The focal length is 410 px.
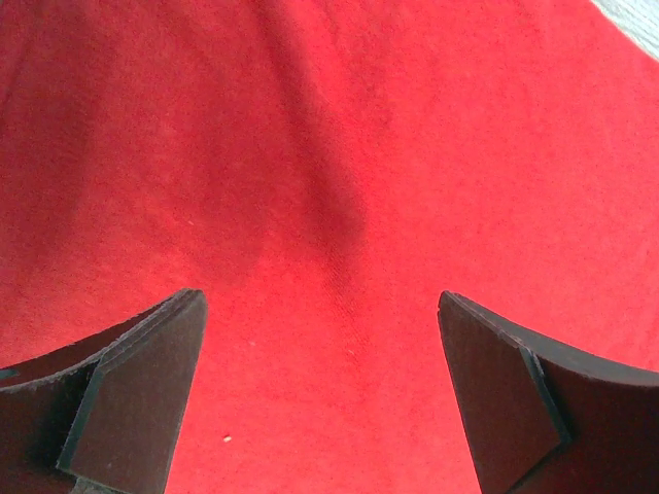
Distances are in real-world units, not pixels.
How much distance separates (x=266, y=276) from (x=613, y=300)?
0.781ft

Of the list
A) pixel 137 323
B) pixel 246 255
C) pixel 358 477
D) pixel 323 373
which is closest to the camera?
pixel 137 323

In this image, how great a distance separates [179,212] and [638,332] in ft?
1.050

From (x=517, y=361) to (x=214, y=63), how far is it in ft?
0.500

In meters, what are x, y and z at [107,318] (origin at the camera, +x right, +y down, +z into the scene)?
(-0.096, 0.030, 0.174)

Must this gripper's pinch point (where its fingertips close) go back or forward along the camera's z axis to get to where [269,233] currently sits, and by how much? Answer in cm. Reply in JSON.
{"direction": "forward", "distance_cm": 3.7}

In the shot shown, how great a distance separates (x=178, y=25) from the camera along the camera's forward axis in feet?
0.510

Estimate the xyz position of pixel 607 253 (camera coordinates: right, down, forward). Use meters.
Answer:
(0.179, 0.003, 0.259)

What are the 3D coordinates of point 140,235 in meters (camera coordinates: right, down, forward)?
(-0.080, -0.006, 0.170)

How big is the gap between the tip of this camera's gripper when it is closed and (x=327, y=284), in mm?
53

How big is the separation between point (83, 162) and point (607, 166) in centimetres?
27.7

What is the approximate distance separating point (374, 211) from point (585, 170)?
0.450 ft

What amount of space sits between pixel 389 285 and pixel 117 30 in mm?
163

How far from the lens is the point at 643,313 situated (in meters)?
0.286

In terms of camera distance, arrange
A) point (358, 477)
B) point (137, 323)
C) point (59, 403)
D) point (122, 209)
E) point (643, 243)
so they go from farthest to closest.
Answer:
point (643, 243), point (358, 477), point (122, 209), point (137, 323), point (59, 403)

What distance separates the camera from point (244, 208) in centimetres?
18.0

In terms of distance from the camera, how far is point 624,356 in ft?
0.955

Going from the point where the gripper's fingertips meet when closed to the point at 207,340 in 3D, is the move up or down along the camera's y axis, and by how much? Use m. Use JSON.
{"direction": "down", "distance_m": 0.025}

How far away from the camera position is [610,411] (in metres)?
0.060

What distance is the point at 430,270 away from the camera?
0.720 ft

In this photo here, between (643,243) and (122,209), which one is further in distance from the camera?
(643,243)

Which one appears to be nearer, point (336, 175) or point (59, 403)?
point (59, 403)

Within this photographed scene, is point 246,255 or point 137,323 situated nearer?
point 137,323

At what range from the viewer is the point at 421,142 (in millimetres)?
200

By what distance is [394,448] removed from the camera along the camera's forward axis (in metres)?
0.243

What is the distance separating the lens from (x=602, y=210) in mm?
249

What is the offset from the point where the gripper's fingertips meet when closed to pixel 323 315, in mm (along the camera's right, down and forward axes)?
(0, 15, 56)
